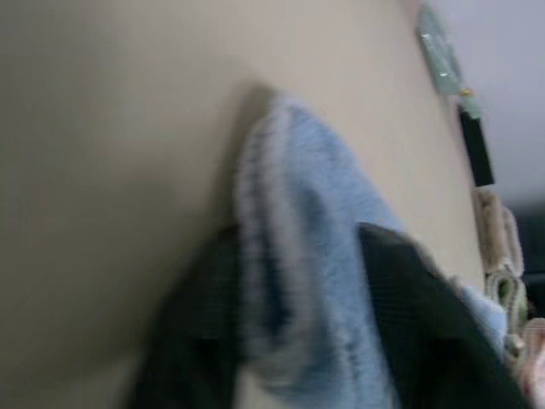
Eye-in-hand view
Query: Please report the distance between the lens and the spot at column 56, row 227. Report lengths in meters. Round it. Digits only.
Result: 0.06
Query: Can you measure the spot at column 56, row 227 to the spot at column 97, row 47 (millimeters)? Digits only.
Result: 40
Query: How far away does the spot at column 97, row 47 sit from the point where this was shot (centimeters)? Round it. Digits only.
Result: 7
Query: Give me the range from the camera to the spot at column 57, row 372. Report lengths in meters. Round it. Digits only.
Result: 0.06
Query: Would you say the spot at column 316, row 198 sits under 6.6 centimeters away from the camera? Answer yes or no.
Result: No
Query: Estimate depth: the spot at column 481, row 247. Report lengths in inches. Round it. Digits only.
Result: 23
